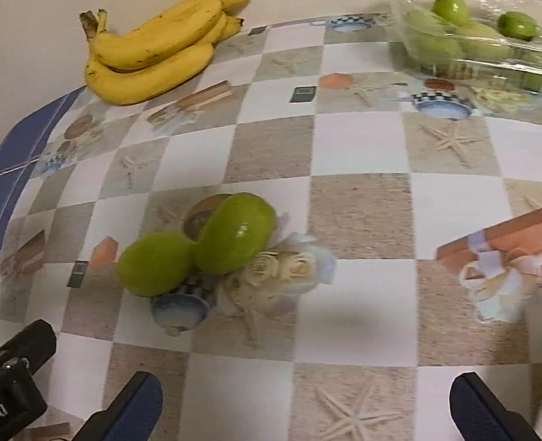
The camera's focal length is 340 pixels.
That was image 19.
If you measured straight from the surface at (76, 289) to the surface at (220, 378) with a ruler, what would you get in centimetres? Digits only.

15.4

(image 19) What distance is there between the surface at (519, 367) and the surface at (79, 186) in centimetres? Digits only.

38.9

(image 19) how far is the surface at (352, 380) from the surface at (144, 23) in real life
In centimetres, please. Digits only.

42.1

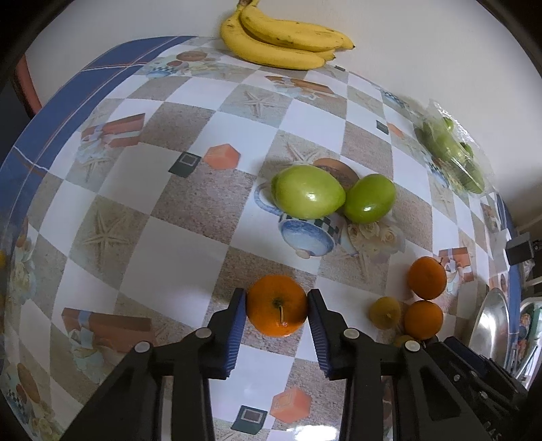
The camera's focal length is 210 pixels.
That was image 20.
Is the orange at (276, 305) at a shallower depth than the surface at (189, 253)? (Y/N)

Y.

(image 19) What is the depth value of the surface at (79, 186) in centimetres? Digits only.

31.2

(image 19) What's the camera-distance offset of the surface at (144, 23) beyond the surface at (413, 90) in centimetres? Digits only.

9.4

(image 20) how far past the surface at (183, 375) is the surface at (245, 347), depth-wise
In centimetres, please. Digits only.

6.8

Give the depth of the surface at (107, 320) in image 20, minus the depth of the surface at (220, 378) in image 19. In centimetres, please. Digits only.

-7.3

